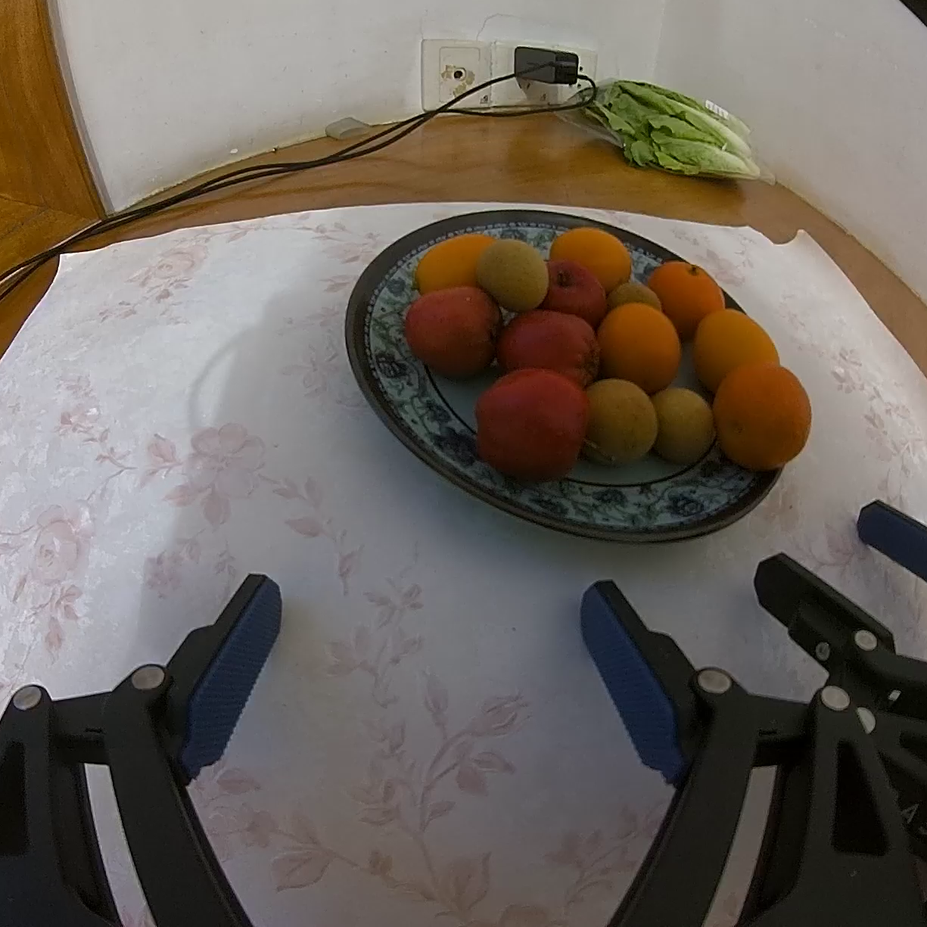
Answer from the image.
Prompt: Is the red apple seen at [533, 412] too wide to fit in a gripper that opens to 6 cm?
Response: Nope.

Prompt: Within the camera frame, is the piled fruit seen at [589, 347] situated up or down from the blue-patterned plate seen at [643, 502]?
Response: Up.

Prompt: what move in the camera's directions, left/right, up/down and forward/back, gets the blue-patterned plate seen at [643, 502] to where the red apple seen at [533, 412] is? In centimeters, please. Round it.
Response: Left: 4 cm; up: 2 cm; back: 1 cm.

